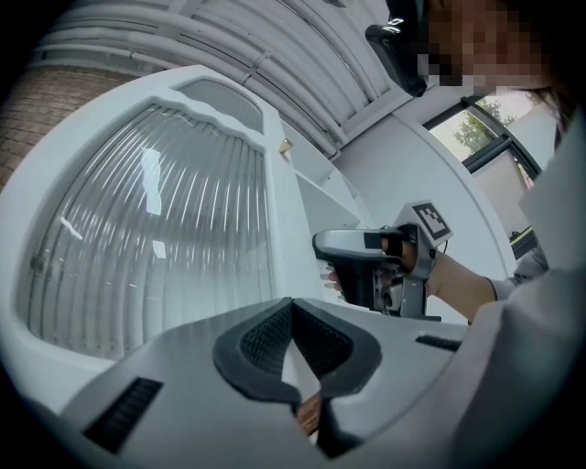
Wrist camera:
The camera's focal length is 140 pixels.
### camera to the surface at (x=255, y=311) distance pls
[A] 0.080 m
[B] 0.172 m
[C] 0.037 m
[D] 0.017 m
A

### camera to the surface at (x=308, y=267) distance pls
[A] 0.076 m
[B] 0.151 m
B

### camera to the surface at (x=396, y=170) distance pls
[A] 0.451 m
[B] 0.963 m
B

